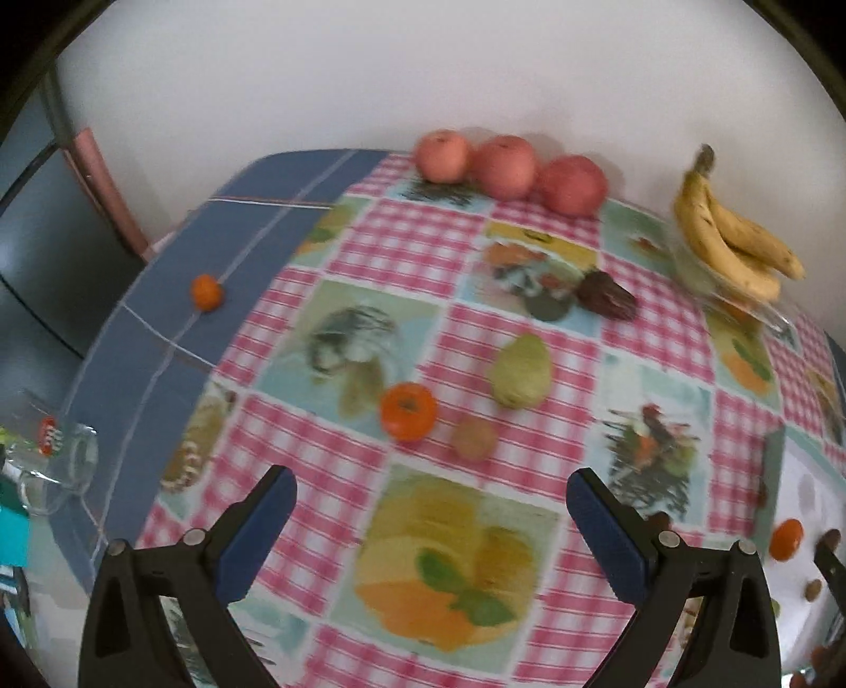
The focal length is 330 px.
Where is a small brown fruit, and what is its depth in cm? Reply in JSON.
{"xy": [475, 438], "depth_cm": 18.4}
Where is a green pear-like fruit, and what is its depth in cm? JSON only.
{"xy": [521, 371], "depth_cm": 18.9}
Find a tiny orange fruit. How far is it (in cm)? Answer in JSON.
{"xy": [205, 291], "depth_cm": 25.2}
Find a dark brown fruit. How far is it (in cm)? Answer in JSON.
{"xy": [606, 295], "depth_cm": 21.6}
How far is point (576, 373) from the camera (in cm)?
22.1
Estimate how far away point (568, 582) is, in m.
0.16
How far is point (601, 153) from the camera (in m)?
0.30
